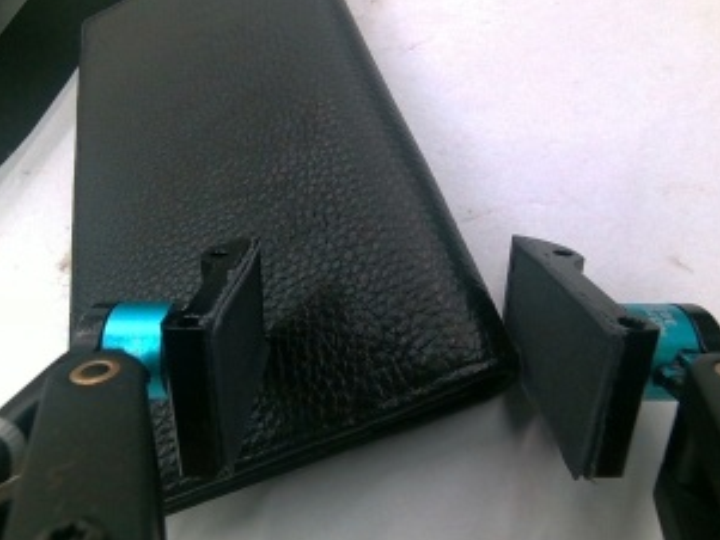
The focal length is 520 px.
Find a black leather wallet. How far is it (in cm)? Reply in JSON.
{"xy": [245, 142], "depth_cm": 14.0}
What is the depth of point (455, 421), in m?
0.104
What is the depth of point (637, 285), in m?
0.104
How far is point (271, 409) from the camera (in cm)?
9.6
